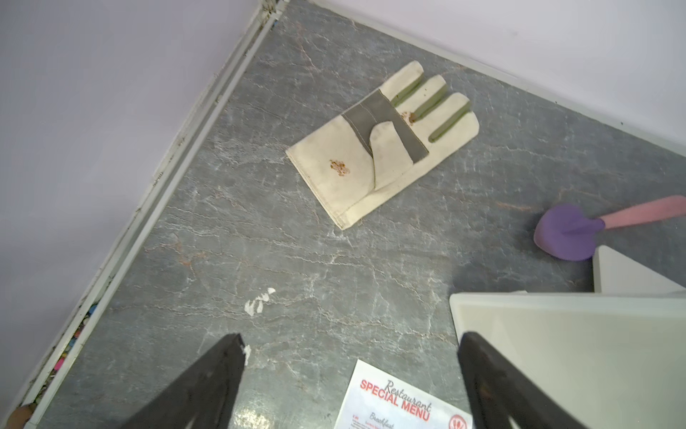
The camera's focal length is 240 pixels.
Measure the gap from the fingertips to the pale glove located at (x=371, y=156). Roughly is fine. Answer: 11 inches
Depth of the purple utensil located at (x=563, y=234) from the viewer? Roughly is fine. Answer: 13 inches
Exercise: find the lateral displacement from the fingertips to the purple utensil located at (x=563, y=234). Roughly is fine. Answer: right: 11 inches
